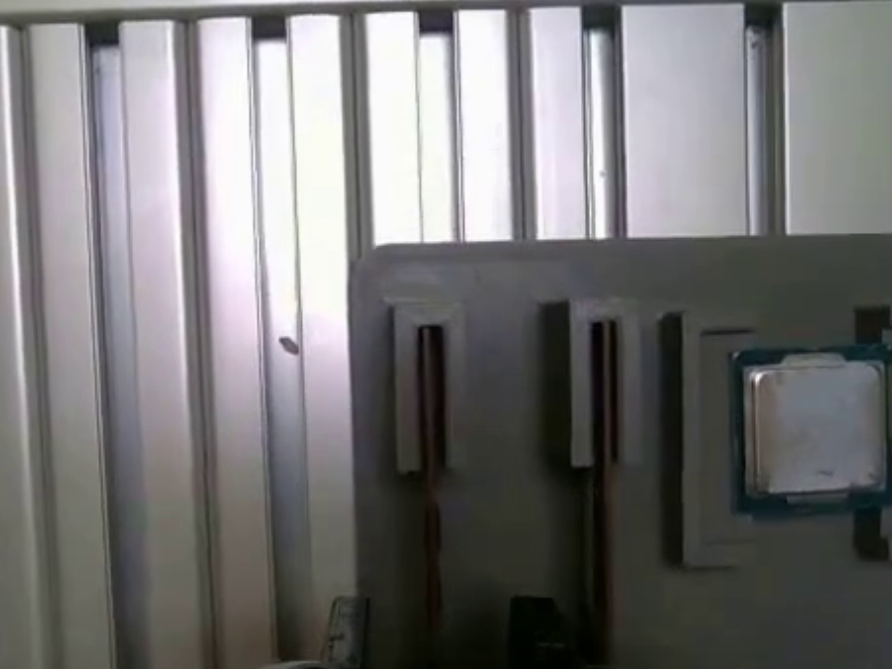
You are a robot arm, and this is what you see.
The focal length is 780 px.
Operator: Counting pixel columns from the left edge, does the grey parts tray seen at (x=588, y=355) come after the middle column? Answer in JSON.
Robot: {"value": "yes"}
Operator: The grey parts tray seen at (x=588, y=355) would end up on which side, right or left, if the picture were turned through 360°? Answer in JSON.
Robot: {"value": "right"}
